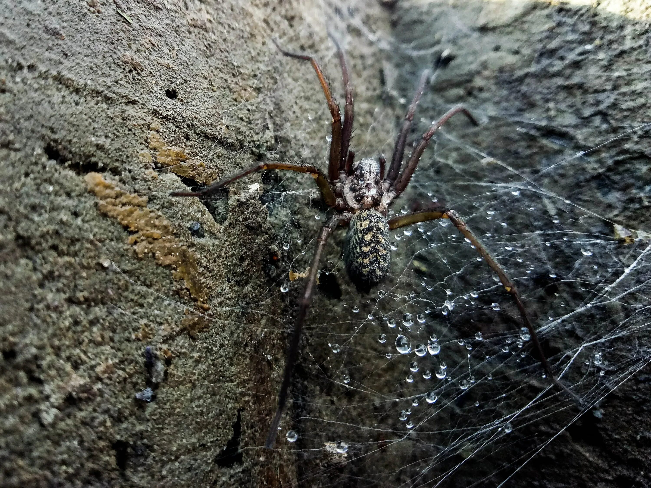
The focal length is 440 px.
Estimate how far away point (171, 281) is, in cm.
4.5
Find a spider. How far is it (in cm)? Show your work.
Location: (366, 211)
Edge pixels: (333, 39), (382, 280)
Apparent span = √((382 - 333)² + (280 - 39)²) = 246 px
Real span ≈ 3.5 cm
Depth = focal length · real span / apparent span = 440 · 3.5 / 246 = 6.3 cm
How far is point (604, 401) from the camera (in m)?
0.052
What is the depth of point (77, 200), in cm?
4.0
